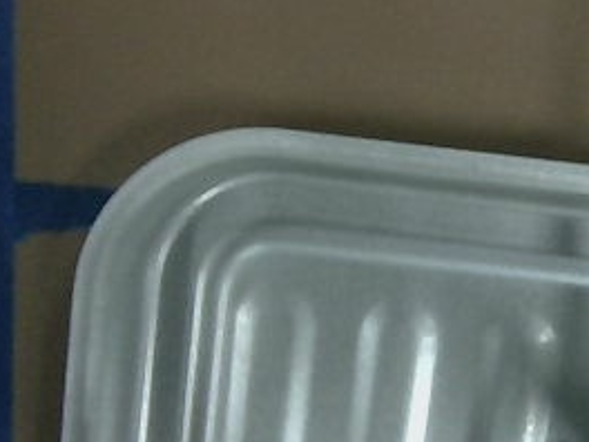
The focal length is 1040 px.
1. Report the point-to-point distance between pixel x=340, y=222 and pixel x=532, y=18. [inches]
2
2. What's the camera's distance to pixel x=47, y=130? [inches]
7
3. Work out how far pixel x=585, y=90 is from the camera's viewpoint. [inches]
6
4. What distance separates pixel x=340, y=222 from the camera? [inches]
7
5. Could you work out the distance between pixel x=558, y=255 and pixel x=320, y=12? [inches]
2
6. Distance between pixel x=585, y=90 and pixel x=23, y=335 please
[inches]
4
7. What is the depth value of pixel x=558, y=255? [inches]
6
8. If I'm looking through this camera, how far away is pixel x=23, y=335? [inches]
7
